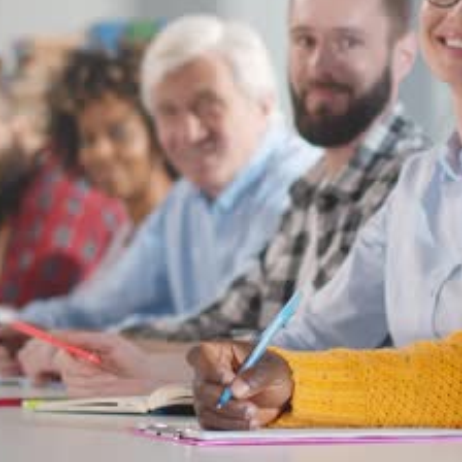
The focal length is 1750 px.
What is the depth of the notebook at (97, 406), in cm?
212.1
